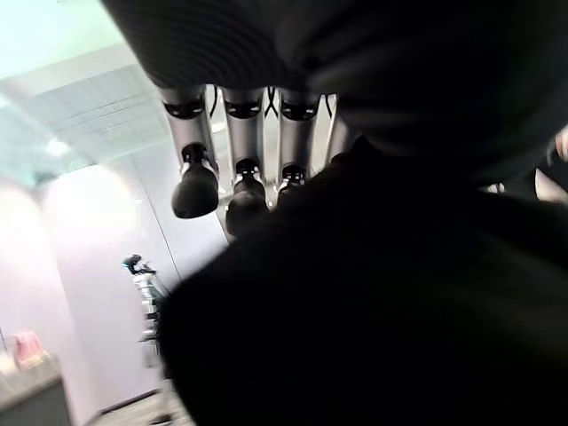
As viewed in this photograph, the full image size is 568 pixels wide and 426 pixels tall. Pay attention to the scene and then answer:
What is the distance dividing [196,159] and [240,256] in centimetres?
8.2

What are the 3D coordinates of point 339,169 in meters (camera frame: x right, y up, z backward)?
(0.014, 0.017, -0.080)

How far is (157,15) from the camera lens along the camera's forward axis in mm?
64

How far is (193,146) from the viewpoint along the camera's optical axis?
13.1 centimetres

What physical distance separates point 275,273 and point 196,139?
0.093 metres

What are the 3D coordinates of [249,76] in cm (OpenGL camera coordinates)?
(-1.1, 4.2, -7.7)

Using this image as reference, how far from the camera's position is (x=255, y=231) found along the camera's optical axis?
71 millimetres

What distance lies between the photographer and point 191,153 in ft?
0.431

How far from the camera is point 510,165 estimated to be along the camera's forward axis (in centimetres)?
7.2

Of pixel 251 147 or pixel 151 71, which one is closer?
pixel 151 71

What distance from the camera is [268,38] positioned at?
65 mm

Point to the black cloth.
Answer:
(372, 302)

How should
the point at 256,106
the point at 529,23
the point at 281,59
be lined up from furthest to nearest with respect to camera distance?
the point at 256,106
the point at 281,59
the point at 529,23

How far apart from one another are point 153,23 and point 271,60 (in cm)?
2.8

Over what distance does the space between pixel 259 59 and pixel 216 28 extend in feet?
0.039

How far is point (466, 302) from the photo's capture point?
5.6cm

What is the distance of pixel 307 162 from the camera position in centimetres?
14.9

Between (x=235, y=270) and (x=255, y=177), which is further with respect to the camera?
(x=255, y=177)
